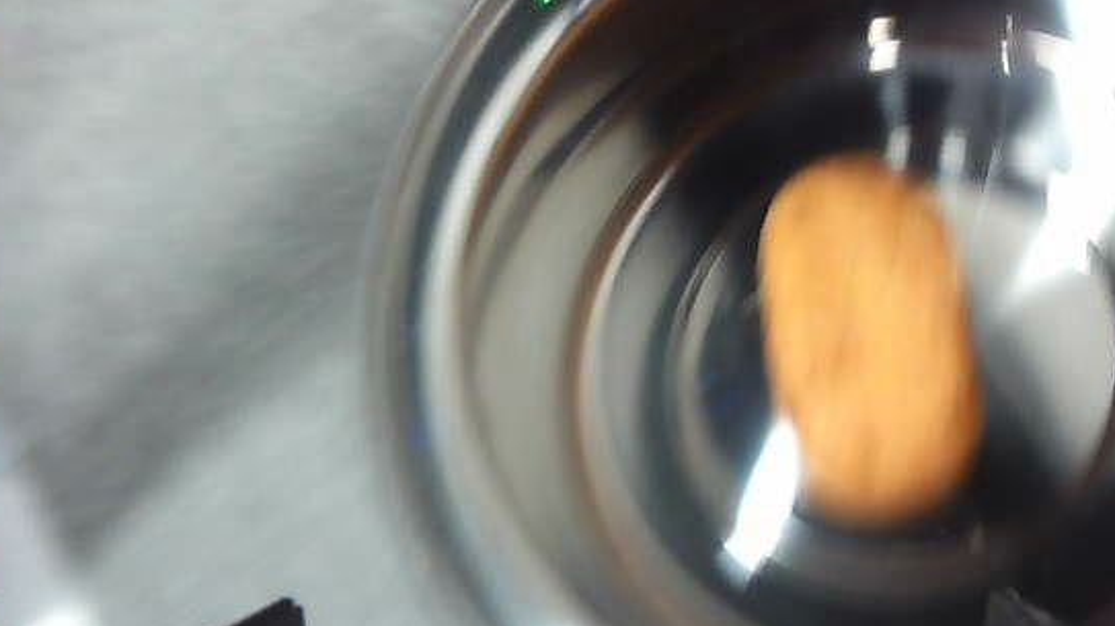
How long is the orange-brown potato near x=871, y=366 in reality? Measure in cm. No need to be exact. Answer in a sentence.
That's around 10cm.
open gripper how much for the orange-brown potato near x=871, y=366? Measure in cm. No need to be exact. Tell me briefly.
5cm, roughly.
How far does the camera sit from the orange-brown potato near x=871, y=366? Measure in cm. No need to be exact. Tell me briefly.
Maybe 22cm.
